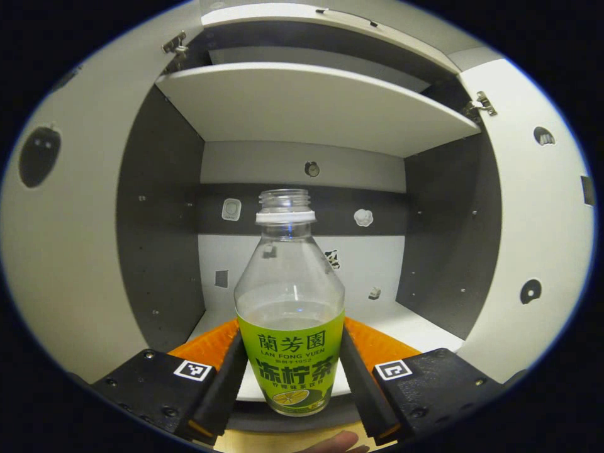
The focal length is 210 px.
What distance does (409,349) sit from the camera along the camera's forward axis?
81mm

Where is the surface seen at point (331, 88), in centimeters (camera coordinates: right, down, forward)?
(3.9, -19.9, 19.6)

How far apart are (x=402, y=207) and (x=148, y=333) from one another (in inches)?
22.06

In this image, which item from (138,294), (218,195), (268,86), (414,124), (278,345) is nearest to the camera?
(278,345)

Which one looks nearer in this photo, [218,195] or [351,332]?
[351,332]

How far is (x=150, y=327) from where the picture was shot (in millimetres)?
158

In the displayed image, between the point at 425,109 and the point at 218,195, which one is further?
the point at 218,195

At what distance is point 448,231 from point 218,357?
1.359 feet

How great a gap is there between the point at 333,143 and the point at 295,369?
0.438 meters

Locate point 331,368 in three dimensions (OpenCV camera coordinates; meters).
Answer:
(0.020, 0.105, 0.099)

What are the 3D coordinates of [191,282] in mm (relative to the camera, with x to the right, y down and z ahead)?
(-206, 119, 322)

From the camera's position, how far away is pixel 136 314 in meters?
0.139

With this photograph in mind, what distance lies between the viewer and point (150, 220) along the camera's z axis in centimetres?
19.4

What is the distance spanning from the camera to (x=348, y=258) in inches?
16.99

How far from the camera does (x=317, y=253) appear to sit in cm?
11.3

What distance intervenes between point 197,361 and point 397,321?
43.5 cm

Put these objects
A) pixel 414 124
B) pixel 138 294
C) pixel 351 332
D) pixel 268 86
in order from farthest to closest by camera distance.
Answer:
pixel 414 124 > pixel 268 86 > pixel 138 294 > pixel 351 332

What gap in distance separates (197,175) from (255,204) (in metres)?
0.138

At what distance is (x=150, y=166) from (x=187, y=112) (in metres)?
0.132

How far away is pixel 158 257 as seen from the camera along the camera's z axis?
0.698 feet

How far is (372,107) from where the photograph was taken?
236 mm

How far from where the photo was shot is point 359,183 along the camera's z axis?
43.0 cm

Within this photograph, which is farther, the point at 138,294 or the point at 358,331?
the point at 138,294
